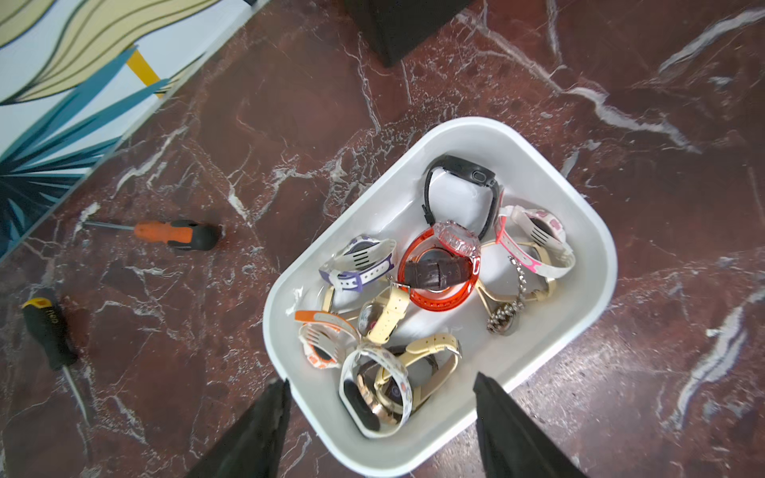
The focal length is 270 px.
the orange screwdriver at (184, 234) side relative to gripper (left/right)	left
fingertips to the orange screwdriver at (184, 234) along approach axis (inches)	7
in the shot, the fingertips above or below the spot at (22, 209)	below
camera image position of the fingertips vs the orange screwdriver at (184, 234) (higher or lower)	lower
